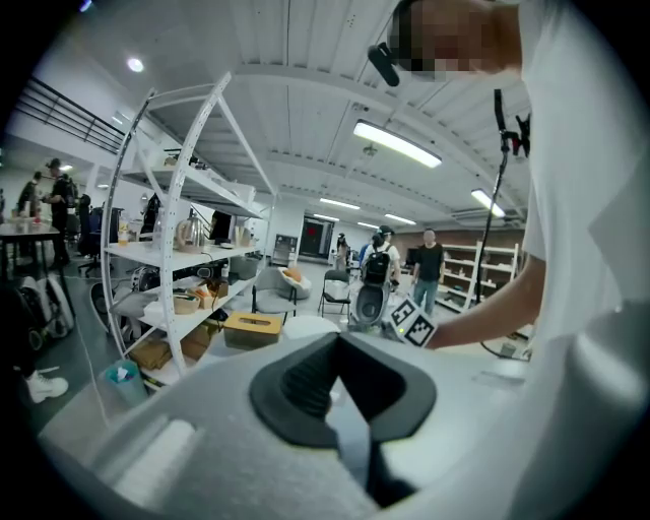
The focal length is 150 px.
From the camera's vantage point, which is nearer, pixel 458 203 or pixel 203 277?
pixel 203 277

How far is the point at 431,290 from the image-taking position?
2426mm

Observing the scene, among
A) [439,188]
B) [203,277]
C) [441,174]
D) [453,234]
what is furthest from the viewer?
[453,234]

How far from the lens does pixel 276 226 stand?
5228 millimetres

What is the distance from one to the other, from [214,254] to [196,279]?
75.4 centimetres

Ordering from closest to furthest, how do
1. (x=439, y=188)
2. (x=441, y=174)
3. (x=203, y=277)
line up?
(x=203, y=277), (x=441, y=174), (x=439, y=188)

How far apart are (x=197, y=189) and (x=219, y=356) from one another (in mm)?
1031

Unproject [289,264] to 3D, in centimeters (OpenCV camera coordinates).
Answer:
(-158.3, 22.5, 552.2)

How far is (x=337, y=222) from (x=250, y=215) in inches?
150.41

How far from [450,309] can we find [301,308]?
4.014 m

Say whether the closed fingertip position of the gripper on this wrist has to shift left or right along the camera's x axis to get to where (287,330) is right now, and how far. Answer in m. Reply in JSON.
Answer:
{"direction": "left", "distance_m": 0.107}

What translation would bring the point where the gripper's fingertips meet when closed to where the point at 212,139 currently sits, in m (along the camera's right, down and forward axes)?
(-0.932, -0.970, 0.706)

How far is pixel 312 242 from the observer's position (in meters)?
5.471

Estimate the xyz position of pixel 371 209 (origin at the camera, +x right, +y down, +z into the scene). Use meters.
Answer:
(1.251, -1.597, 4.795)

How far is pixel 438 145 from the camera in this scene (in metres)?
1.603

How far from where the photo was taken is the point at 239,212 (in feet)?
5.755

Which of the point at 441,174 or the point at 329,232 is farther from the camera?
the point at 329,232

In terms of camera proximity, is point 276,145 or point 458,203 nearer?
point 276,145

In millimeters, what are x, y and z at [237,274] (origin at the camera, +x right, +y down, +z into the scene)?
(-1099, 187, 1586)

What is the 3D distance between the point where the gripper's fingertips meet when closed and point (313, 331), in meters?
0.253

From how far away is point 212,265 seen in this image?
4.488 feet

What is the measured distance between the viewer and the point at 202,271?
1.314m

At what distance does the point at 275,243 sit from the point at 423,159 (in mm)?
4978

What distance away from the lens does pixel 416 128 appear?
1.285 metres

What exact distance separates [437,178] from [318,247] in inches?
163.30

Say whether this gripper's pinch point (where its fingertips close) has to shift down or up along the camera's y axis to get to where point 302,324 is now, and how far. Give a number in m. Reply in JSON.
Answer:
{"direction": "down", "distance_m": 0.107}

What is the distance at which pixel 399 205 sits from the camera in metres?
4.503
